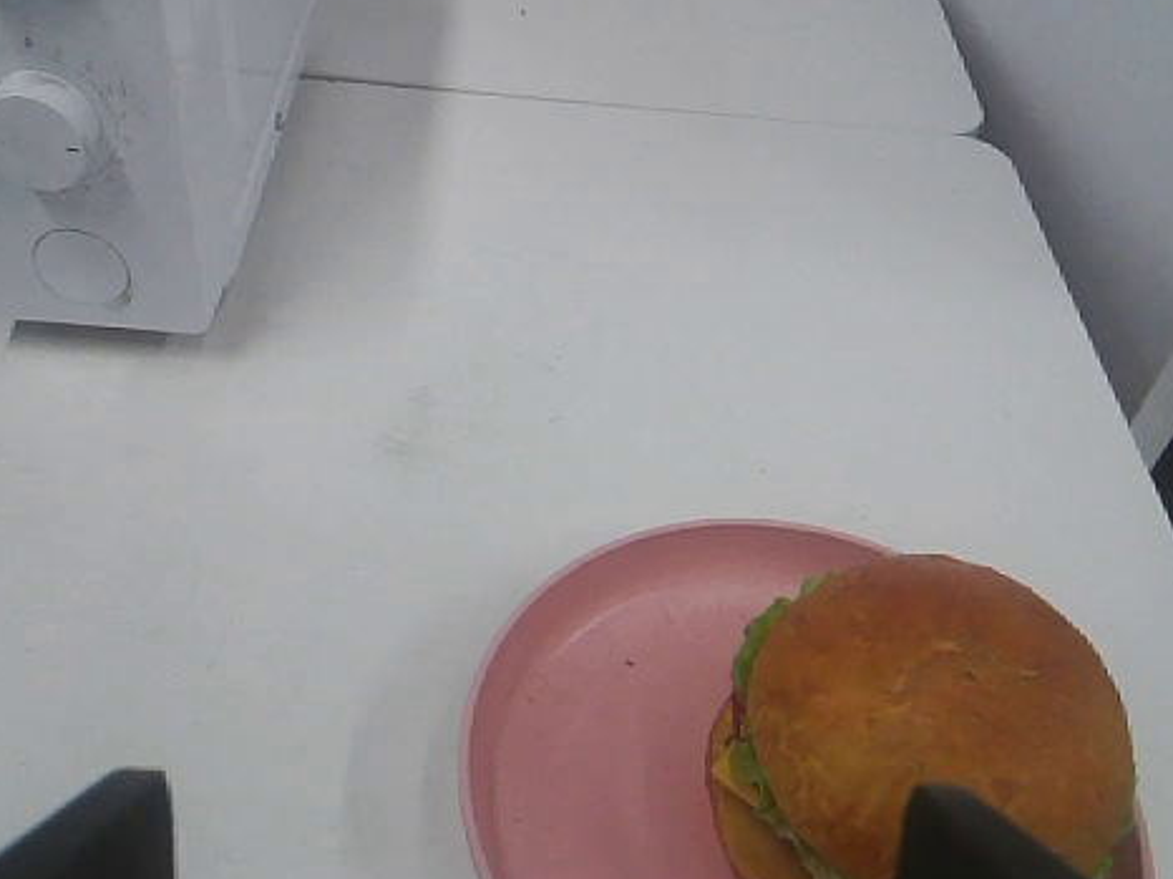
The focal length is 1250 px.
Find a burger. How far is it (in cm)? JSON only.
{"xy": [927, 736], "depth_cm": 30.7}
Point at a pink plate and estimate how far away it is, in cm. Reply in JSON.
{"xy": [575, 809], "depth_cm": 38.6}
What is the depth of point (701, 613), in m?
0.441
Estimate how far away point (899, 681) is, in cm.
31.6
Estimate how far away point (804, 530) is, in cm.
44.8
